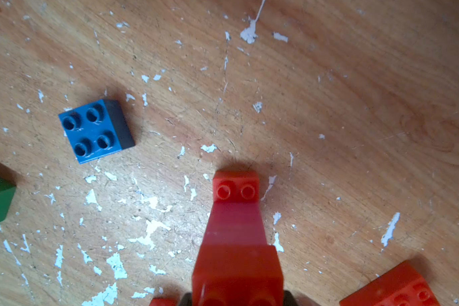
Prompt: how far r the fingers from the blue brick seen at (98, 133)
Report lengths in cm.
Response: Roughly 12.8 centimeters.

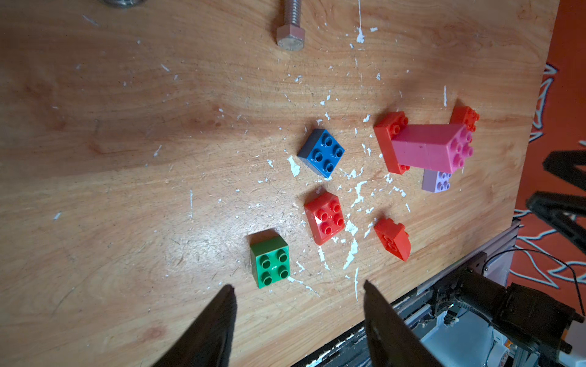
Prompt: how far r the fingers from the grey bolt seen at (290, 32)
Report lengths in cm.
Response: Roughly 16.2 centimeters.

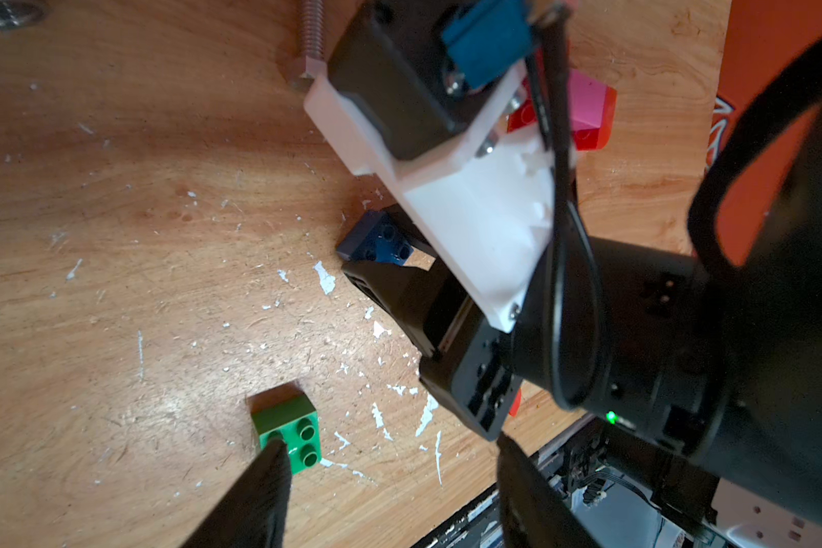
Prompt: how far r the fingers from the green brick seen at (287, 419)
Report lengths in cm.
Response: Roughly 10.9 centimeters.

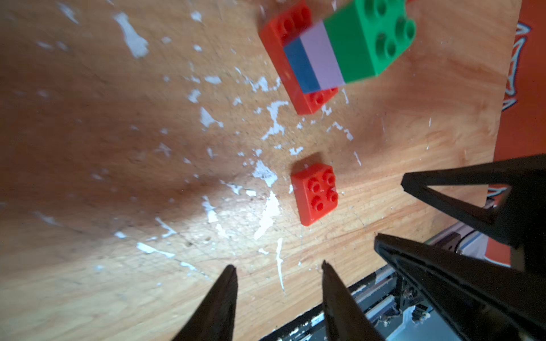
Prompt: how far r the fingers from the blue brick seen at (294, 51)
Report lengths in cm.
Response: Roughly 12.0 centimeters.

